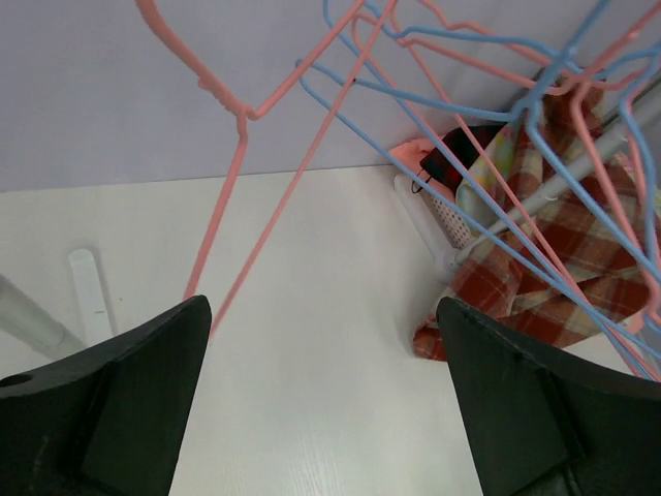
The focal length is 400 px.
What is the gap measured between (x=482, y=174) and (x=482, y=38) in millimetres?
197

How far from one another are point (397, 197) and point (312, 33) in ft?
1.129

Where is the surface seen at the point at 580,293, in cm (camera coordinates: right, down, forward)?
(32.3, 5.5, 51.8)

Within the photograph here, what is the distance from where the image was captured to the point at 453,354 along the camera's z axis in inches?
5.26

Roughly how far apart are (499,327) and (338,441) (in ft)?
1.604

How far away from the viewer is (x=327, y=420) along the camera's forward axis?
0.547m

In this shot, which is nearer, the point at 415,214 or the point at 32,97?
the point at 32,97

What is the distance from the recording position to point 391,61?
20.36 inches

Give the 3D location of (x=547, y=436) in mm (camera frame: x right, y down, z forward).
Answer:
(42, 36, 77)

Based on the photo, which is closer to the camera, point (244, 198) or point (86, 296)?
point (86, 296)

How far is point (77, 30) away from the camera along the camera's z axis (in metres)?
0.384

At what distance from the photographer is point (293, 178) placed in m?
0.679

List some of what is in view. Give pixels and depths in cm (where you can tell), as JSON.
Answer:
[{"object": "pink hanger", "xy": [212, 229]}, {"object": "white basket", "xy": [446, 212], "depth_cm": 67.4}]

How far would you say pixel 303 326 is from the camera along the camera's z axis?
1.943 ft

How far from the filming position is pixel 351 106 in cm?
57.9

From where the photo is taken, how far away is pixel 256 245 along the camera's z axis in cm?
61.6

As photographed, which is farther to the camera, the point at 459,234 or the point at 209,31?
the point at 459,234

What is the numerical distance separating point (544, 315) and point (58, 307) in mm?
651
